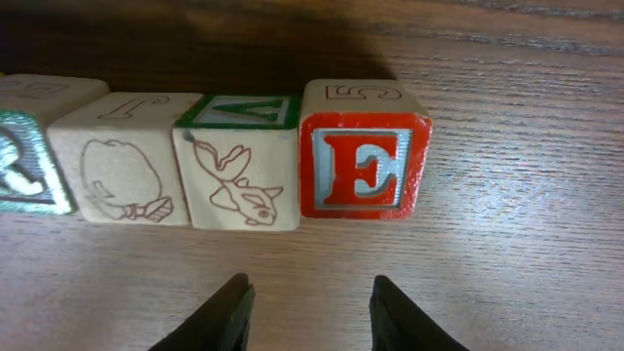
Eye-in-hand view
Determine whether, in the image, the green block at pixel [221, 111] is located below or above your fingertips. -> Above.
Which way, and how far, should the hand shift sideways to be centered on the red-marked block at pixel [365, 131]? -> Right by 13 mm.
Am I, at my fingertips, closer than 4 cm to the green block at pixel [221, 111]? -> No.
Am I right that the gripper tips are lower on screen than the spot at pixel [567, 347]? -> No.
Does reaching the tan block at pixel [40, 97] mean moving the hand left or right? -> Left.
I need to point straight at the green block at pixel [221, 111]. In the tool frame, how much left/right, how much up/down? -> Left by 23 mm, up by 52 mm.
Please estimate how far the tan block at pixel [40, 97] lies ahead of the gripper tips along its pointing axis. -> Approx. 9 mm.
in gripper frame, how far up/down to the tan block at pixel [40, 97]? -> Up by 56 mm.
